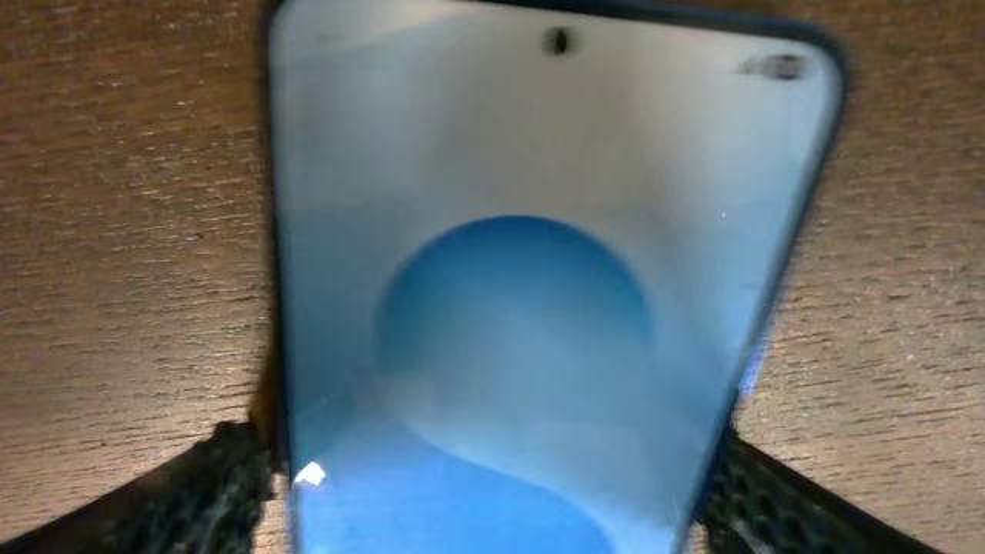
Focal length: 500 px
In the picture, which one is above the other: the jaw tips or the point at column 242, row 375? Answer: The point at column 242, row 375
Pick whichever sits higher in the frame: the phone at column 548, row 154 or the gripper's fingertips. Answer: The phone at column 548, row 154
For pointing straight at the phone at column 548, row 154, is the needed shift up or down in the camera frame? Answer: Up
